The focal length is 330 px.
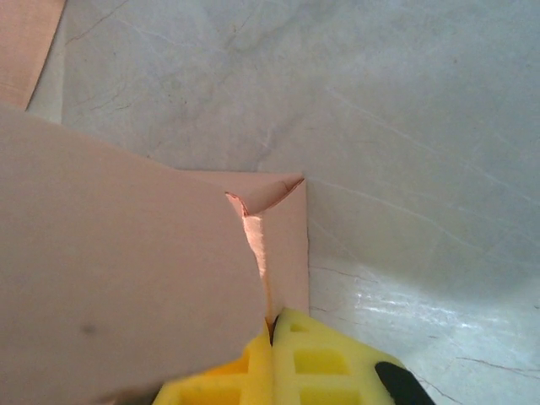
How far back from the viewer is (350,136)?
3.92 inches

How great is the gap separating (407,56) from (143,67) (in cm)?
10.1

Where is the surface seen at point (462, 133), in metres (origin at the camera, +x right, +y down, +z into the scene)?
(0.051, -0.018, 0.085)

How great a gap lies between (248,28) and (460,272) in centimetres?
9.9

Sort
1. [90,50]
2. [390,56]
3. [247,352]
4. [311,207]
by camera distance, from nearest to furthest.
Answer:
[247,352], [390,56], [311,207], [90,50]

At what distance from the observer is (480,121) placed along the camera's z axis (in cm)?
8.2

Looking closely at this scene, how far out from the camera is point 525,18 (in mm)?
73

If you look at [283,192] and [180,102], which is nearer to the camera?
[283,192]

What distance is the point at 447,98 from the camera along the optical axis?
8.5 centimetres

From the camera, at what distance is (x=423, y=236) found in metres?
0.096

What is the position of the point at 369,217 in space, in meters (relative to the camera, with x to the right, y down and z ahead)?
(0.032, 0.004, 0.103)

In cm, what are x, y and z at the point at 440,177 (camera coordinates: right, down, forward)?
(4.8, -0.7, 9.0)

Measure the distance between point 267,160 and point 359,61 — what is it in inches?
1.69

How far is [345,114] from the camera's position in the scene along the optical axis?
99 mm

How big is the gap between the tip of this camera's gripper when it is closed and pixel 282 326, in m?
0.015

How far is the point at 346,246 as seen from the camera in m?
0.110

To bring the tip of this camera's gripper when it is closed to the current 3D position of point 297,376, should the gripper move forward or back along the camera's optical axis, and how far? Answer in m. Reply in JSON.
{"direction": "back", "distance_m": 0.034}

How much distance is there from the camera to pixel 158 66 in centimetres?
13.0

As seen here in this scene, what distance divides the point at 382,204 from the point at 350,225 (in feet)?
0.041

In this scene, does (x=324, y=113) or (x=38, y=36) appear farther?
(x=38, y=36)

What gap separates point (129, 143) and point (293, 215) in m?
0.091

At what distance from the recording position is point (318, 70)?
9.9 centimetres

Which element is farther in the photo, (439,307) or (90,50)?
(90,50)

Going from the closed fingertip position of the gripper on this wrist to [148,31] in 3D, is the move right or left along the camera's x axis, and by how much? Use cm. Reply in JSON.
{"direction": "left", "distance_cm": 4.7}

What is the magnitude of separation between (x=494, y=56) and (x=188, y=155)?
4.09 inches

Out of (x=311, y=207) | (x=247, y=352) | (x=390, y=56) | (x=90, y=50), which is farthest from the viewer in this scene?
(x=90, y=50)

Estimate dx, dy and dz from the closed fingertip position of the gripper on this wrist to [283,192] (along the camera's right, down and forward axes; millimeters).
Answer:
(4, -38, 8)
